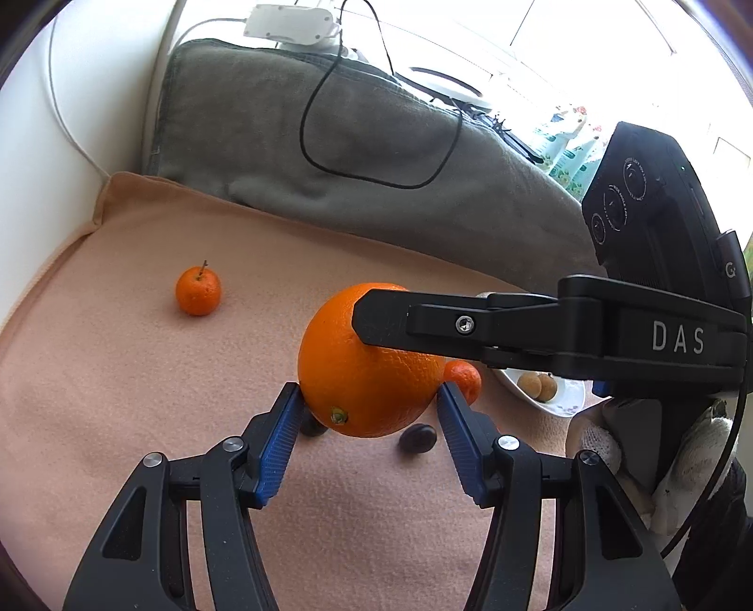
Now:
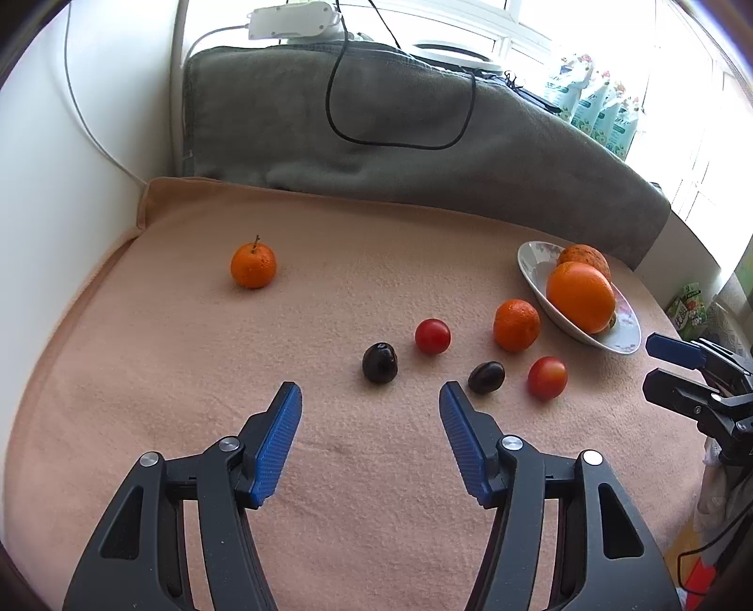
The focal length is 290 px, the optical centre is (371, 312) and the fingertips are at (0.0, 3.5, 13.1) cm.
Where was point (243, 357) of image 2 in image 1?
[179, 393]
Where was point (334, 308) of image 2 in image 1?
[274, 349]
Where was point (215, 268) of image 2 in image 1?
[161, 285]
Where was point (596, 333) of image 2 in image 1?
[538, 394]
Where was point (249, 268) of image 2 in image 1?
[193, 296]
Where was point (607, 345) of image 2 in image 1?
[548, 406]
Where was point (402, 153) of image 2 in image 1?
[370, 187]
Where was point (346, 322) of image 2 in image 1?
[284, 366]
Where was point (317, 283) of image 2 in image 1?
[260, 317]
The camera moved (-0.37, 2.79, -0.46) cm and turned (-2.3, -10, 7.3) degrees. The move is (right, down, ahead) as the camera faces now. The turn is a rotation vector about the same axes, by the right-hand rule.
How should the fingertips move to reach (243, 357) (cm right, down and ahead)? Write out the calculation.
In image 1: (179, 393)
Lens distortion: too large to triangulate
Estimated depth ~ 16.9 cm
Right of the camera ~ -8.1 cm
Down from the camera ~ 2.9 cm
Offset = (right, down, depth) - fingertips = (-8.1, 2.9, 16.9) - (0.0, 3.5, 13.1) = (-8.1, -0.6, 3.8) cm
Between the fingers? no
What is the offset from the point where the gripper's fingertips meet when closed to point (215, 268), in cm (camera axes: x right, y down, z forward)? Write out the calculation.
In image 1: (161, 285)
Lens distortion: too large to triangulate
Estimated depth ~ 22.1 cm
Right of the camera ~ -13.4 cm
Down from the camera ~ -3.8 cm
Offset = (right, down, depth) - fingertips = (-13.4, -3.8, 22.1) - (0.0, 3.5, 13.1) = (-13.4, -7.3, 9.0) cm
Between the fingers? no
